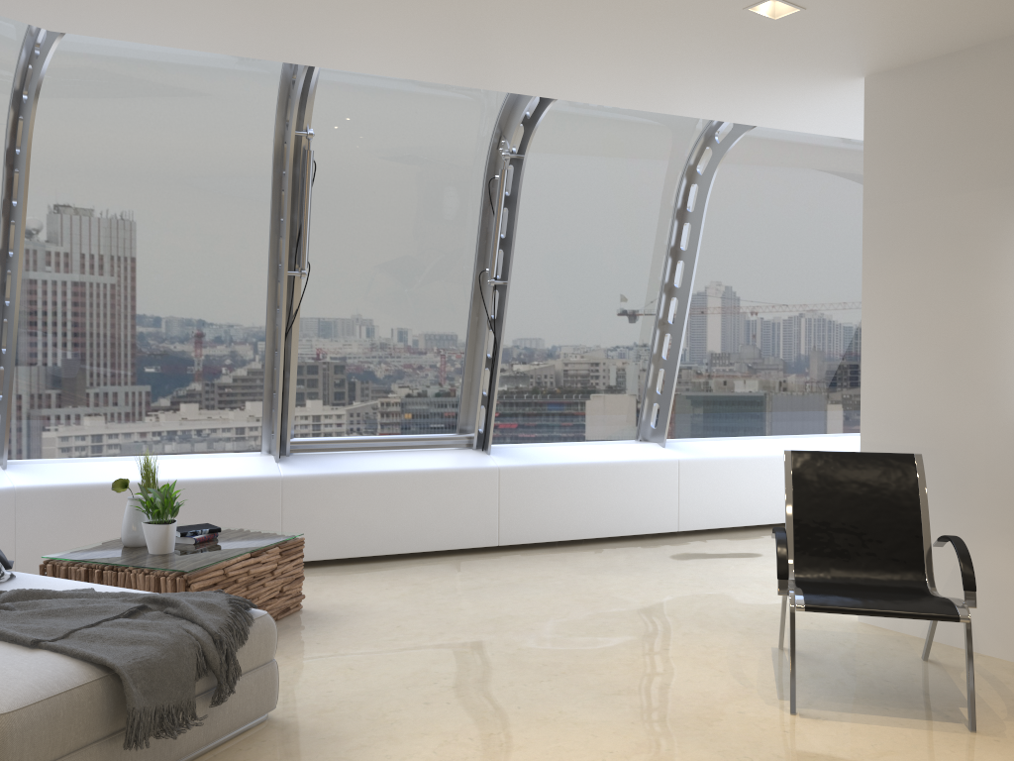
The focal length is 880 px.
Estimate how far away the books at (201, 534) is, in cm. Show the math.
Opposite edges: (176, 536), (220, 531)
Real span ≈ 24.1 cm
Apparent span = √((220 - 176)² + (536 - 531)²) = 44 px
Distance from the camera = focal length · real span / apparent span = 880 · 24.1 / 44 = 482.0 cm
